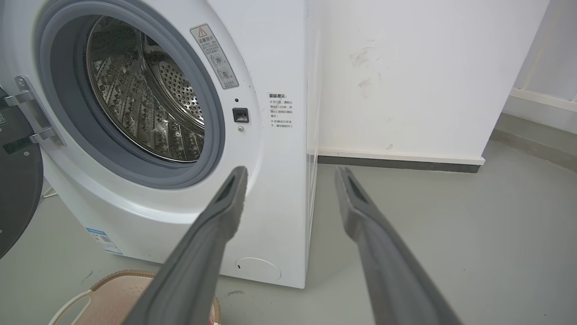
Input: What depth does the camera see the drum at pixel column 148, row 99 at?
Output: 724 mm
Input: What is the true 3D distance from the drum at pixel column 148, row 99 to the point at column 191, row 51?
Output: 547 mm
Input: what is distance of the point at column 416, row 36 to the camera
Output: 697 mm
